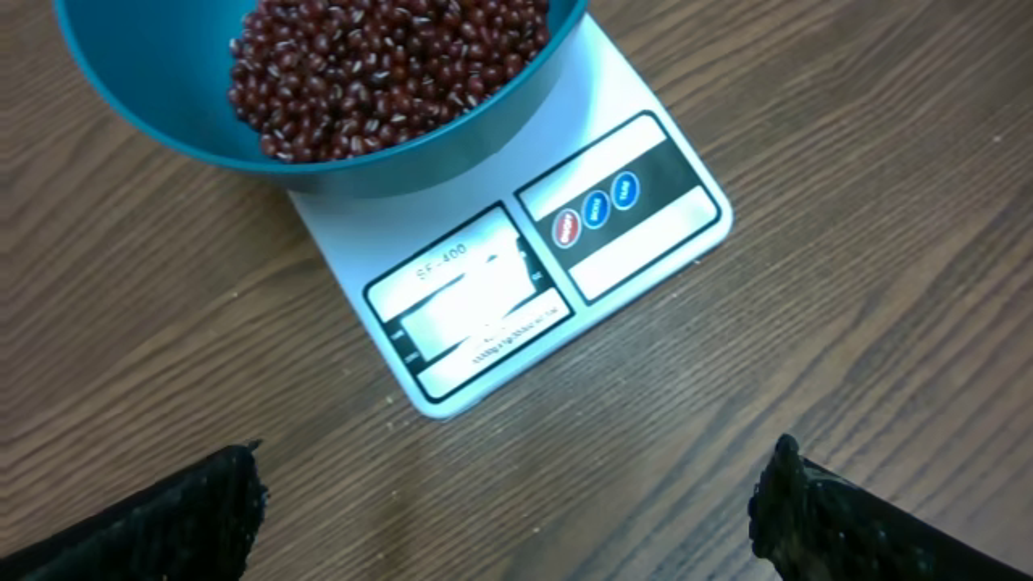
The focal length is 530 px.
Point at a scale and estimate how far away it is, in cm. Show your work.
Location: (486, 263)
Edges: (357, 315), (671, 119)
Apparent size = √((671 − 357)² + (315 − 119)²) = 370 px
Real size ≈ 15.2 cm
Depth = focal length × real size ÷ apparent size = 530 × 15.2 ÷ 370 = 21.8 cm
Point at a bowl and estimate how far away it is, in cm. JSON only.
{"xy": [149, 45], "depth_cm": 17.6}
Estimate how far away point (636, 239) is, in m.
0.21
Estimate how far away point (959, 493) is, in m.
0.20
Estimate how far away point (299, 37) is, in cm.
20.0
